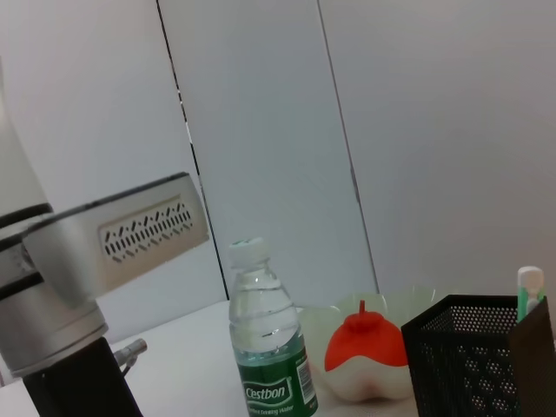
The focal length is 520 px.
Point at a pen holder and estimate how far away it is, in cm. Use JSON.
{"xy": [481, 364], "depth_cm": 32.0}
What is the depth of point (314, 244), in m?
0.788
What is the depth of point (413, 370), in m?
0.354
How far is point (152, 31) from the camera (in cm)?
96.8
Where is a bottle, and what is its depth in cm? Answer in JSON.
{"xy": [265, 327], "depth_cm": 42.4}
